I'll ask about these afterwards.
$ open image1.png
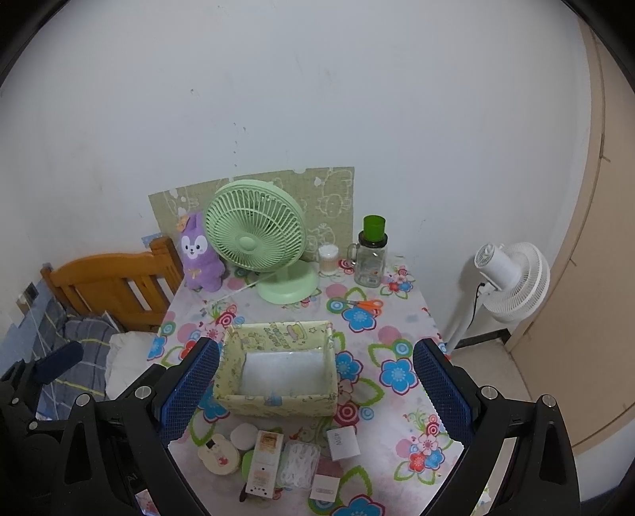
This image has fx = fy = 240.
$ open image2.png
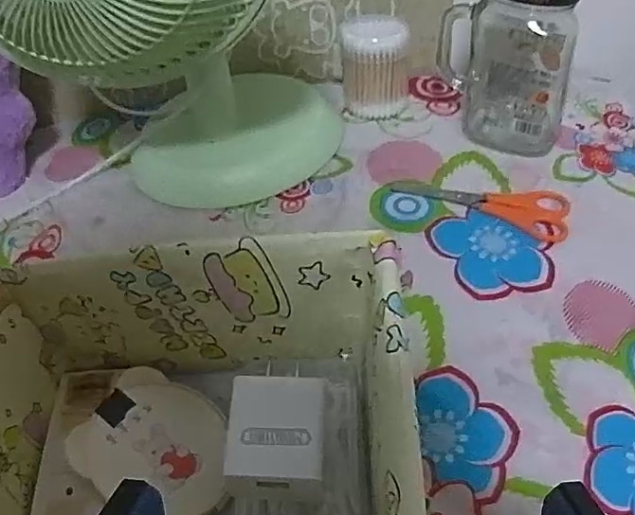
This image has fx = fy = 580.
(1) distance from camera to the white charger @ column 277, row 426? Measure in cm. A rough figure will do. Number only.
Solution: 22
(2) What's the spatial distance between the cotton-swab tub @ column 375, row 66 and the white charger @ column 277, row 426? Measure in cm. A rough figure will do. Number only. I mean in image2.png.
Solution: 32
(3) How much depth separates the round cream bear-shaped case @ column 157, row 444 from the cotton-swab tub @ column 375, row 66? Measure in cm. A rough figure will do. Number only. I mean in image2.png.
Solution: 19
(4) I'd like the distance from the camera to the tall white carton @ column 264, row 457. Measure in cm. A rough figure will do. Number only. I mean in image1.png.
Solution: 31
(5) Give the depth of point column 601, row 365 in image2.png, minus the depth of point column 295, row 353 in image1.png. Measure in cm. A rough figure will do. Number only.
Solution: -19
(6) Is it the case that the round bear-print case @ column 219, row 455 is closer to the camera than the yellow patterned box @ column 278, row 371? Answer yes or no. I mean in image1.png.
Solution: Yes.
